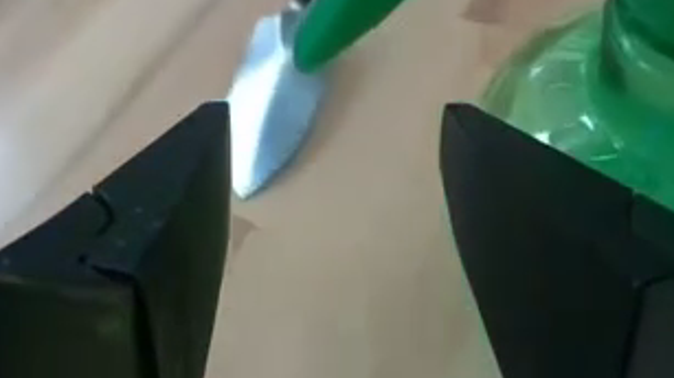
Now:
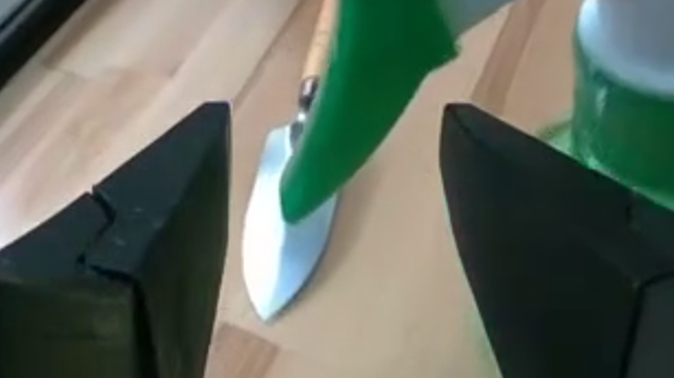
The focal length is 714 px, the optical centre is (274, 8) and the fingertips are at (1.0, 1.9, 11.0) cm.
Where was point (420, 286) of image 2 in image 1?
[404, 176]
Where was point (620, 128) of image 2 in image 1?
out of view
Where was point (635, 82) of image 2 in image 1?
out of view
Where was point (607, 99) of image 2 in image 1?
out of view
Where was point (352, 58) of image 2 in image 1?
out of view
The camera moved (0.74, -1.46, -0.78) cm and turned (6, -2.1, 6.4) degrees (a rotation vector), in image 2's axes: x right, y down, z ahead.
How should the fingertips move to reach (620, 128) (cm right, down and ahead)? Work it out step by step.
In image 1: out of view, so can't triangulate
Depth ≈ 10.4 cm
Right of the camera = (x − centre x) × depth / focal length = (620 − 274) × 10.4 / 714 = 5.0 cm
Down from the camera = (y − centre y) × depth / focal length = (128 − 8) × 10.4 / 714 = 1.7 cm
From the fingertips = (right, down, depth) − fingertips = (5.0, 1.7, 10.4) − (1.0, 1.9, 11.0) = (4.0, -0.2, -0.6) cm
Between the fingers? maybe
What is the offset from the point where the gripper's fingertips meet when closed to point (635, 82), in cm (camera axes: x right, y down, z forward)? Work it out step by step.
In image 1: out of view, so can't triangulate
Depth ≈ 9.7 cm
Right of the camera = (x − centre x) × depth / focal length = (635 − 274) × 9.7 / 714 = 4.9 cm
Down from the camera = (y − centre y) × depth / focal length = (82 − 8) × 9.7 / 714 = 1.0 cm
From the fingertips = (right, down, depth) − fingertips = (4.9, 1.0, 9.7) − (1.0, 1.9, 11.0) = (3.9, -0.9, -1.3) cm
Between the fingers? maybe
